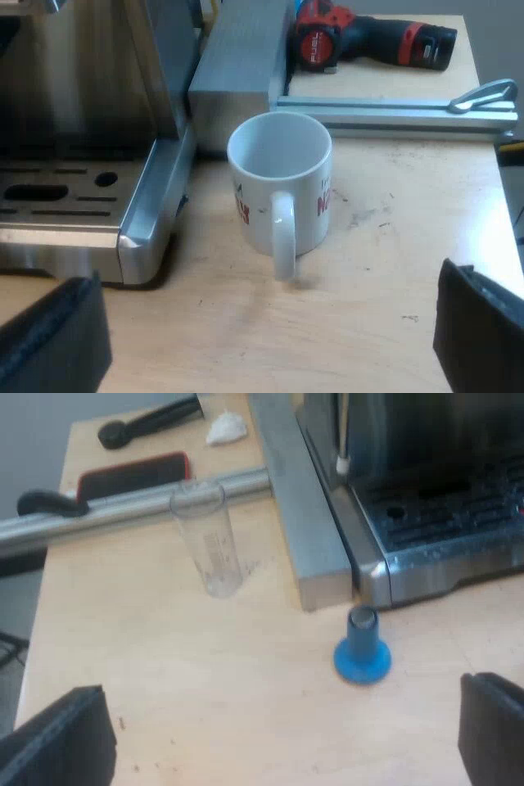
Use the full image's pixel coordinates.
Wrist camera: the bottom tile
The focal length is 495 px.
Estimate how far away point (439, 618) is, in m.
0.468
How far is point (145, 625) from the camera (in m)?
0.512
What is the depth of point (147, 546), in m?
0.591
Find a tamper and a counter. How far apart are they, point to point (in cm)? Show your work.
Tamper: at (362, 653), depth ≈ 41.4 cm
Counter: at (204, 712), depth ≈ 43.9 cm
Gap across the image ≈ 14.6 cm
Depth gap = 43.9 − 41.4 = 2.5 cm
Distance = √(gap across the image² + depth gap²) = √(14.6² + 2.5²) = 14.8 cm
